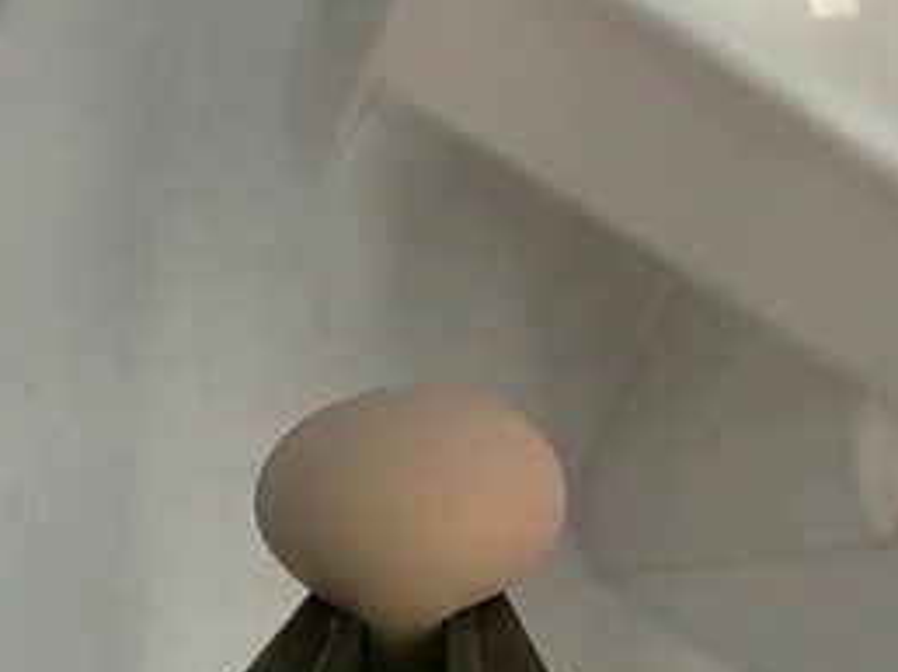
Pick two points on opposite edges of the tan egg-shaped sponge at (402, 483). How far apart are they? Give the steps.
True size: about 2.4 cm
Opposite edges: (356, 399), (468, 603)
Size in pixels = sqrt((468 - 356)^2 + (603 - 399)^2) = 233 px
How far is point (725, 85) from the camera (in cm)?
16.9
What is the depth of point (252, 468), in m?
0.37
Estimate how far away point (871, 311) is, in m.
0.20
